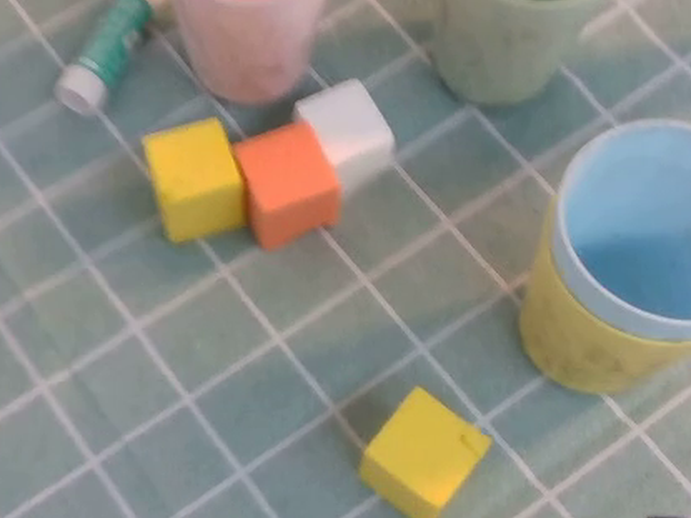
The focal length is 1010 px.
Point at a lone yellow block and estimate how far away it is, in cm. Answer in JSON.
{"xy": [422, 455], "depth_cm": 37.7}
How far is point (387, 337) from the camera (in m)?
0.432
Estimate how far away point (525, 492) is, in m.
0.407
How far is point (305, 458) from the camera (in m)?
0.413
